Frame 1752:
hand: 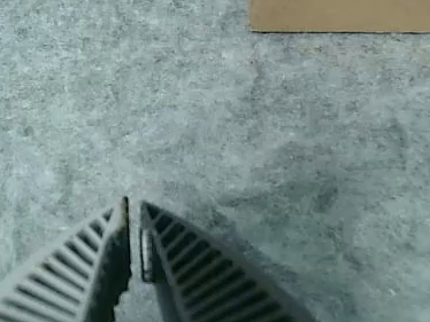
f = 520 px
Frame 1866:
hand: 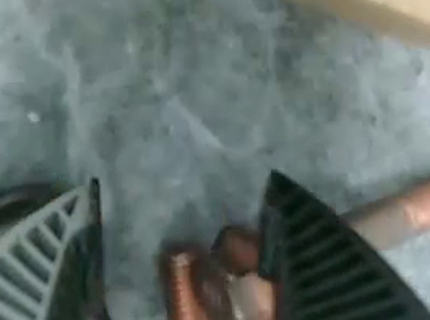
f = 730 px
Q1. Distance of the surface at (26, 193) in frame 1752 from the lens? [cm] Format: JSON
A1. {"value_cm": 18.1}

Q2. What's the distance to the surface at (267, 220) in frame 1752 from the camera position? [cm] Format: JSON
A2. {"value_cm": 18.4}

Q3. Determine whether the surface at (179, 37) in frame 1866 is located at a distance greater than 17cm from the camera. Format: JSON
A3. {"value": false}

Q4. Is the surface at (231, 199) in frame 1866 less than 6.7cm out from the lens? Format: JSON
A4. {"value": false}

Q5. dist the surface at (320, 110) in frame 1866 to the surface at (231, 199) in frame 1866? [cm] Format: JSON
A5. {"value_cm": 2.3}

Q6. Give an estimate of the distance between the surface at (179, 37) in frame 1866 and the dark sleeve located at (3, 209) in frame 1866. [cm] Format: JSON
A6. {"value_cm": 4.2}

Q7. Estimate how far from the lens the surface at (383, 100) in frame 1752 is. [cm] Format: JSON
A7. {"value_cm": 20.4}

